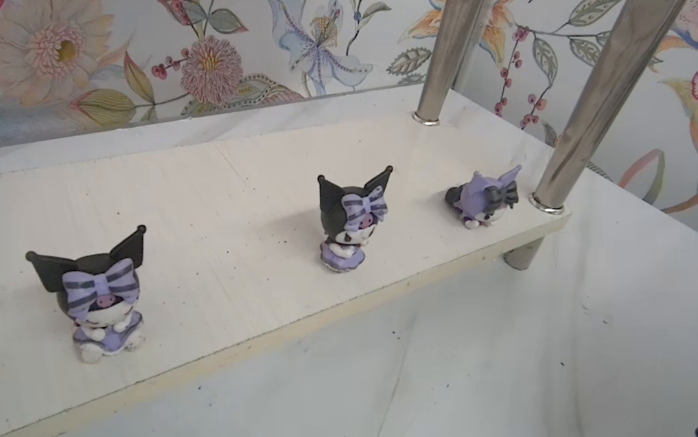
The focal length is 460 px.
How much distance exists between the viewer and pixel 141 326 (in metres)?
0.230

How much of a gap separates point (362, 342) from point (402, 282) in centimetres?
6.4

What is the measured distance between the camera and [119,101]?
54.1cm

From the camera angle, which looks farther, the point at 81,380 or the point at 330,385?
the point at 330,385

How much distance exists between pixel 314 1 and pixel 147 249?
1.615ft

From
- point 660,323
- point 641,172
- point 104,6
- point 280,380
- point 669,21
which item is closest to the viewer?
point 280,380

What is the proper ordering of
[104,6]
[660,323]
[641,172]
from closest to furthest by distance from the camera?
1. [660,323]
2. [104,6]
3. [641,172]

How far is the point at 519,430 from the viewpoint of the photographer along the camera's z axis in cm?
32.8

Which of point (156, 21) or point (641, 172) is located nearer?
point (156, 21)

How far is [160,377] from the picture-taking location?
0.733ft

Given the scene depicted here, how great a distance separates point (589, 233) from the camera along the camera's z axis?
0.552 metres

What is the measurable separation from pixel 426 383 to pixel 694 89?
559mm

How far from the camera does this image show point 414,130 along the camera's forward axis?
50.5 centimetres

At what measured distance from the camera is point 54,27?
1.515 feet

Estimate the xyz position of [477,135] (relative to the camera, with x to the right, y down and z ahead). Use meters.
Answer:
(0.179, -0.112, 0.696)

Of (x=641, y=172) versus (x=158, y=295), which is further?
(x=641, y=172)

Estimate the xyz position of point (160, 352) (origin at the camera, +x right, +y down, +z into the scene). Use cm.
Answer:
(-9.9, 6.5, 23.0)

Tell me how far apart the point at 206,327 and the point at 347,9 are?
0.579m

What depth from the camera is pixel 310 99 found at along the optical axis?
73.2cm

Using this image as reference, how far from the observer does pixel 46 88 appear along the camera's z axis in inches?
18.89

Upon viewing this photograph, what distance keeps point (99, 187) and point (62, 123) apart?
0.256 metres

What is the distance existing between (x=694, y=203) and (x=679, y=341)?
0.312 meters

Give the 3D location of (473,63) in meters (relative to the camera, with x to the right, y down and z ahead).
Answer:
(0.219, -0.261, 0.876)
